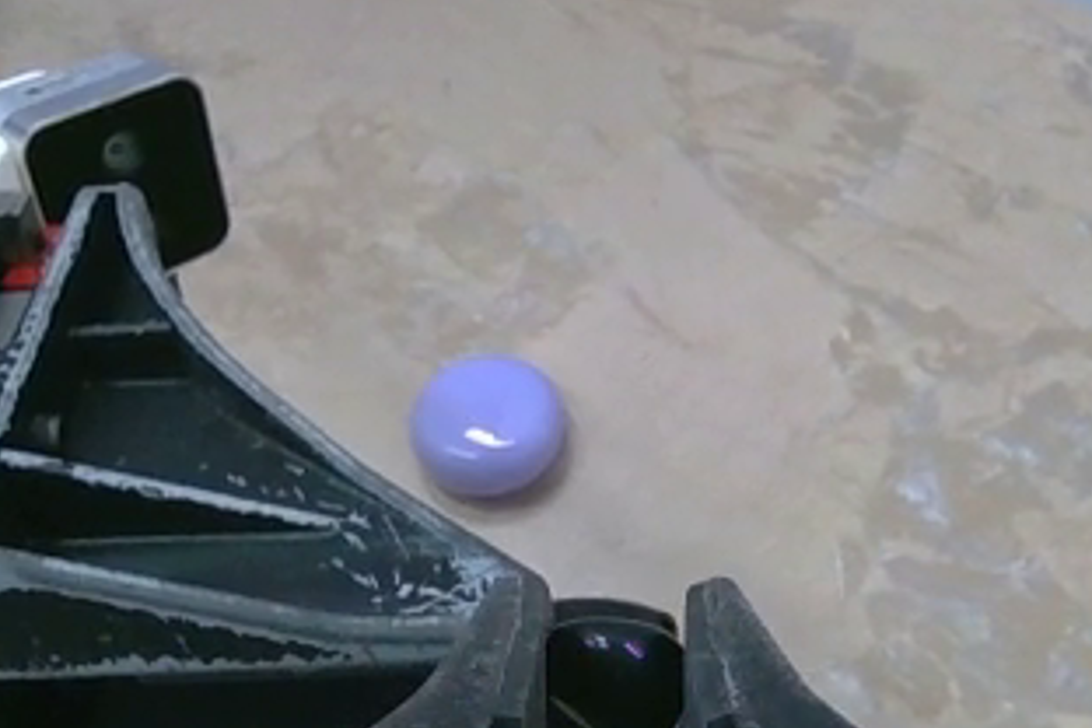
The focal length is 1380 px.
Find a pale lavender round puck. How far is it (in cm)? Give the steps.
Location: (491, 425)
Endpoints: (411, 428), (565, 428)
Size in the image = 565 − 411 = 154 px
True size ≈ 4.9 cm
Distance from the camera = focal length × true size / size in the image = 1380 × 4.9 / 154 = 43.9 cm
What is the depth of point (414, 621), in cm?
18.5
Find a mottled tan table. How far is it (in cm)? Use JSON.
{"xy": [957, 166], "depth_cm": 51.5}
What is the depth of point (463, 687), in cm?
11.0
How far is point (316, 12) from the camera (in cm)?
58.0
